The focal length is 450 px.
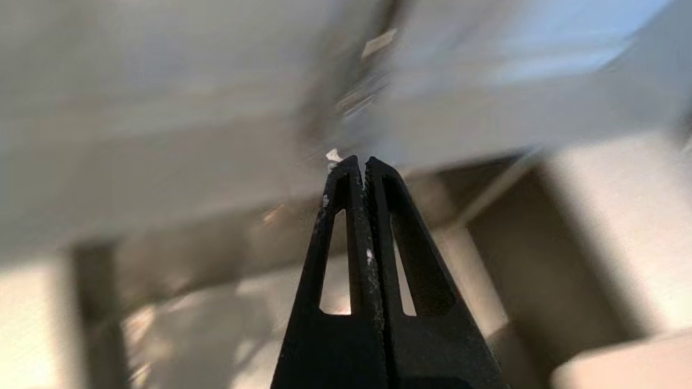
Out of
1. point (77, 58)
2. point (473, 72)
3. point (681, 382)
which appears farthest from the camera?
point (473, 72)

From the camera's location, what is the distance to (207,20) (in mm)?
380

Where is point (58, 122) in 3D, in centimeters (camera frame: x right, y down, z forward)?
(-26.1, -6.6, 39.6)

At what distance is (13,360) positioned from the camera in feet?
1.001

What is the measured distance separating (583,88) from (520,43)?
0.146 meters

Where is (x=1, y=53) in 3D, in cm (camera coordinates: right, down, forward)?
(-27.2, -11.1, 34.1)

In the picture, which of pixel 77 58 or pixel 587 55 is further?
pixel 587 55

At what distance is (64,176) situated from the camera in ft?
1.273

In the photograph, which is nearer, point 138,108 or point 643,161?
point 138,108

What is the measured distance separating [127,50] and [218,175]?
134 mm

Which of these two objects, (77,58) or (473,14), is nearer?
(77,58)

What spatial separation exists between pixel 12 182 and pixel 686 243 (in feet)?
2.327

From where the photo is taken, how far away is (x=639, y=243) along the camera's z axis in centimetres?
52.4

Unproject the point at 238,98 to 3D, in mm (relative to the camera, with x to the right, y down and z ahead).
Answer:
(-108, -97, 451)

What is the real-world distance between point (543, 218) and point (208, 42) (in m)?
0.430

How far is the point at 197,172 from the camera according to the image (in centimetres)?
42.4

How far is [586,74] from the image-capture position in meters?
0.640

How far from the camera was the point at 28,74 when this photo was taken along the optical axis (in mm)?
360

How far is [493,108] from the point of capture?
1.856 ft

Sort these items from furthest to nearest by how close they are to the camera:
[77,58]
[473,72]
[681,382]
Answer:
1. [473,72]
2. [681,382]
3. [77,58]

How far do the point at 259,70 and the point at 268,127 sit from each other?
59 mm

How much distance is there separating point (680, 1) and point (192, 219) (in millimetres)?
599

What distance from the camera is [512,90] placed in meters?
0.588
